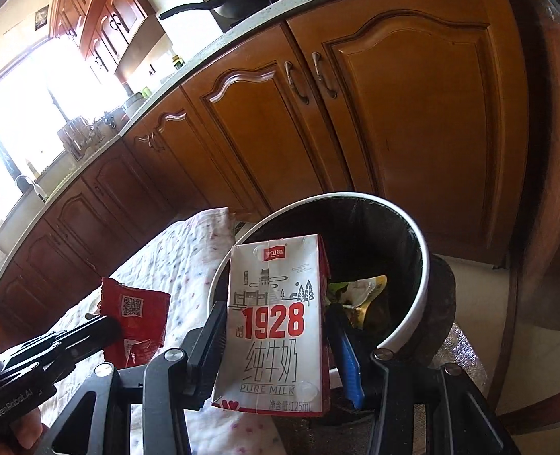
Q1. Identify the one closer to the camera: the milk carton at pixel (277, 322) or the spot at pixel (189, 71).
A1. milk carton at pixel (277, 322)

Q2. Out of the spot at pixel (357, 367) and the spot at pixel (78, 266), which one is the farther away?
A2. spot at pixel (78, 266)

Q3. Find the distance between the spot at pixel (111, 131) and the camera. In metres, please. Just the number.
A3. 1.477

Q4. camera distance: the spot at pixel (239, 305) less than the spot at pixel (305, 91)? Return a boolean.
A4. true

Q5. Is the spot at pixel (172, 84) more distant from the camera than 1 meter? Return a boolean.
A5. false

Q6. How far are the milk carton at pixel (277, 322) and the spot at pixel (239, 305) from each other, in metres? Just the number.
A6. 0.020

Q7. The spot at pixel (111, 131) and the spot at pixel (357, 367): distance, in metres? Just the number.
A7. 2.082

